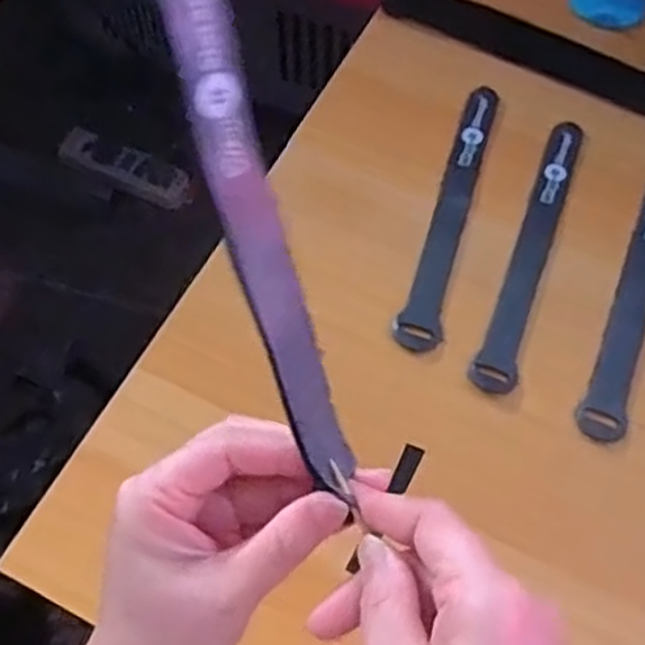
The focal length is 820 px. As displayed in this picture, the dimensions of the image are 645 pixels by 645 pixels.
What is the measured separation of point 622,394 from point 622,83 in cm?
24.7

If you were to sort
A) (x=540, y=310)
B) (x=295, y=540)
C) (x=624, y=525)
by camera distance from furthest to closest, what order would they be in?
(x=540, y=310) → (x=624, y=525) → (x=295, y=540)

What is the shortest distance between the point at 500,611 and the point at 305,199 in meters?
0.318

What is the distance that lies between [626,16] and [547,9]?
0.057 m

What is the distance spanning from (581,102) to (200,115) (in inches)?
15.28

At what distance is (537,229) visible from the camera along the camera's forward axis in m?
0.502

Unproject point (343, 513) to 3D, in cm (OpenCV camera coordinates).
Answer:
(0.7, 6.8, 28.9)

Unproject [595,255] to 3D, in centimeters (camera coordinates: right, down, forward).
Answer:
(16.4, -4.0, 49.1)

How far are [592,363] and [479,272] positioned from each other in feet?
0.271

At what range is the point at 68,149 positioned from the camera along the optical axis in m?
1.190

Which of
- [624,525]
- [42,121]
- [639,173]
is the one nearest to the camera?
[624,525]

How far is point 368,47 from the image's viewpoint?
57.8 cm

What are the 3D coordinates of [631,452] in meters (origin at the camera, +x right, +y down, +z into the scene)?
(0.162, 0.068, 0.427)

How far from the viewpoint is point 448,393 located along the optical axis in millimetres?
442

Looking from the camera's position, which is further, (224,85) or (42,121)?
(42,121)

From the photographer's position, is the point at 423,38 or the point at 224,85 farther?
the point at 423,38

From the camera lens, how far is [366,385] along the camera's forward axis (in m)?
0.441

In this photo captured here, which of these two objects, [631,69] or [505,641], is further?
[631,69]

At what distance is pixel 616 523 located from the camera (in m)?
0.412

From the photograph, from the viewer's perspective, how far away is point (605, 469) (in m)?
0.425

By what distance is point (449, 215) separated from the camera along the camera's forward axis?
1.660ft

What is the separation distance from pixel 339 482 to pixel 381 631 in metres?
0.057

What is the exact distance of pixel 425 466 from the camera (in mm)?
423
